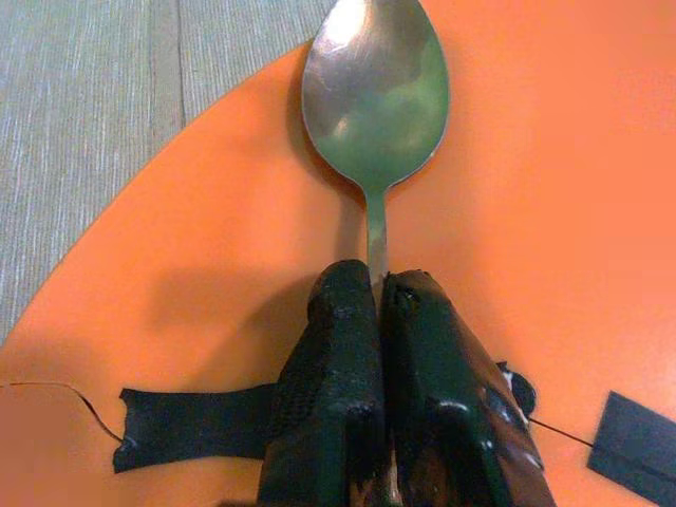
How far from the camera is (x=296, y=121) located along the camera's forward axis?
117 millimetres

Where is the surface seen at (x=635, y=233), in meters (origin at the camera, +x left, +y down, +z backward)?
(-0.074, -0.005, -0.108)

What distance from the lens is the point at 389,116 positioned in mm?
107

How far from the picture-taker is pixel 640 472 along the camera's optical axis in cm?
9.0

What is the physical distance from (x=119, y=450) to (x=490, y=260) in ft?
0.31

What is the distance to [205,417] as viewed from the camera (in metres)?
0.09

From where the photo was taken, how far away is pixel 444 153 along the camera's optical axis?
0.12 m

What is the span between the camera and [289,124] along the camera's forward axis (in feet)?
0.38

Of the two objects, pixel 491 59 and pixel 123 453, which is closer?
pixel 123 453

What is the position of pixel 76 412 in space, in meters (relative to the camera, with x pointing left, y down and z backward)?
(0.056, 0.034, -0.090)

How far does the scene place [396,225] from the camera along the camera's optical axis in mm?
113

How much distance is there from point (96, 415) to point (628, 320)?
12.2cm

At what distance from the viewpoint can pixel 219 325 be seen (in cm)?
10.1

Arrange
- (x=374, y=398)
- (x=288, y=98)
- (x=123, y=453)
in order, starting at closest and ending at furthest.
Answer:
(x=374, y=398)
(x=123, y=453)
(x=288, y=98)

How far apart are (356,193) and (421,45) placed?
41 mm

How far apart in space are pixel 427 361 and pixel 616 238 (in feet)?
0.23

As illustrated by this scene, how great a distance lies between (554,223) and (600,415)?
4.6 cm

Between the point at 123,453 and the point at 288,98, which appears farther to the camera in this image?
the point at 288,98

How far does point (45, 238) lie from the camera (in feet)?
0.38

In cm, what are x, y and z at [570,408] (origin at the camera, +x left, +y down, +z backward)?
(-5.1, 3.5, -9.5)

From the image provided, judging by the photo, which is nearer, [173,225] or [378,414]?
[378,414]

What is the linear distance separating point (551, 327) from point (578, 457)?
2.8cm

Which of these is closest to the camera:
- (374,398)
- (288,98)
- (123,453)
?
(374,398)
